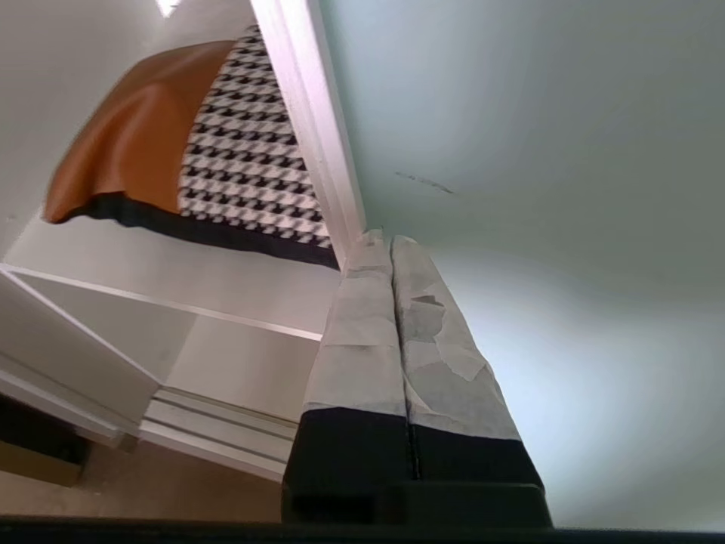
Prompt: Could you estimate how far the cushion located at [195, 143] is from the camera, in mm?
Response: Depth: 462 millimeters.

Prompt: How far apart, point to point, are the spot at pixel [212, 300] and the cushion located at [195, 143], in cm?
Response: My estimate is 16.1 centimeters.

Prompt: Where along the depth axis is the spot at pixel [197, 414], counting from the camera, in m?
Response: Maybe 0.934 meters.

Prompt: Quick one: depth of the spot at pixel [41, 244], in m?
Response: The depth is 0.585 meters.

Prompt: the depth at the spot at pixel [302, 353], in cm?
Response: 95.1 centimeters from the camera.

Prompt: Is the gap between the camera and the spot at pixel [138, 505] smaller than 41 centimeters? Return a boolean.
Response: false

